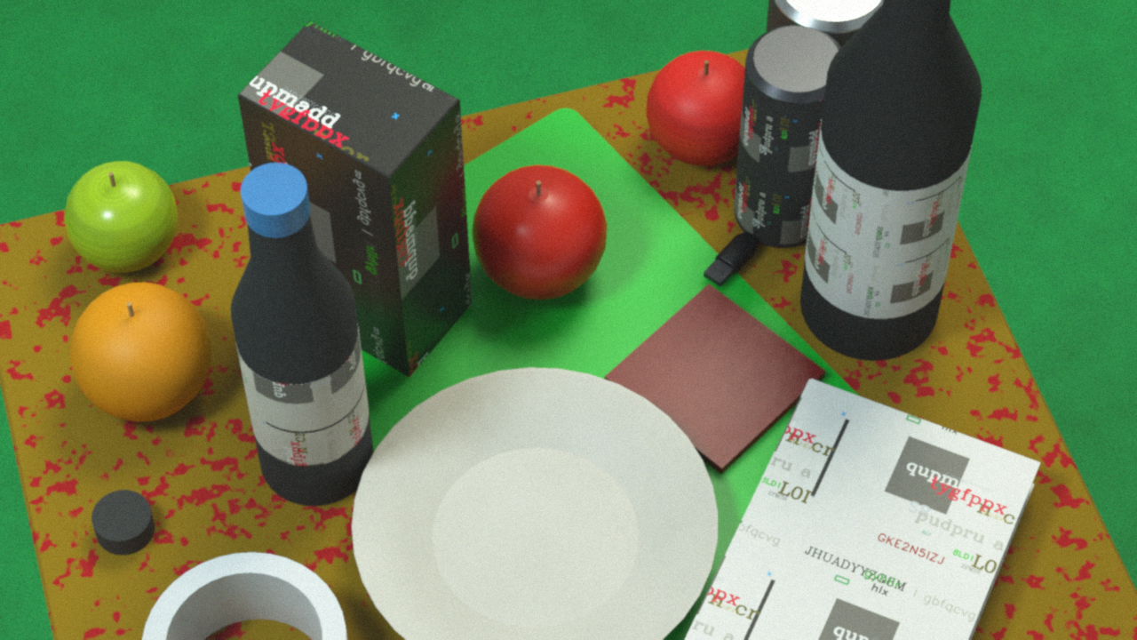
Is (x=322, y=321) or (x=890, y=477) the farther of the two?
(x=890, y=477)

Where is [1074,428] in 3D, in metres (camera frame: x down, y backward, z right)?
(0.104, -2.464, 0.483)

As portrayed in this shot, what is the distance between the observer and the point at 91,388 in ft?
4.389

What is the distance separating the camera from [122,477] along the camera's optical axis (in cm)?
135.6

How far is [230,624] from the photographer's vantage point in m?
1.306

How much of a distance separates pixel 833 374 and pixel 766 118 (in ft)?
0.478

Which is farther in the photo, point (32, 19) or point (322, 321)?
point (32, 19)

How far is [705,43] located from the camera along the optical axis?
2.742m

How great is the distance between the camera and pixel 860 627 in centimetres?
127.6

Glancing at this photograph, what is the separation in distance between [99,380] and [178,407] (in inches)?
1.81

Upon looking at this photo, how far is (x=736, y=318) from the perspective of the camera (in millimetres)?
1402

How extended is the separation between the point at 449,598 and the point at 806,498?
0.620 ft

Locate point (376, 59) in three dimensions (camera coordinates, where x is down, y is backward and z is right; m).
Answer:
(-0.130, -1.286, -0.096)

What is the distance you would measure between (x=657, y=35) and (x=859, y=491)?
148.1cm

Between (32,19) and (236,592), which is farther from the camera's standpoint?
(32,19)

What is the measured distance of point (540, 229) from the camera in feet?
4.482

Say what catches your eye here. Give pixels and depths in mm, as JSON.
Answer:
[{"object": "bottle", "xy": [298, 348], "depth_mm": 1227}, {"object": "tile", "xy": [718, 376], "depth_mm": 1380}]

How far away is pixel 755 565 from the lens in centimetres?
129.6
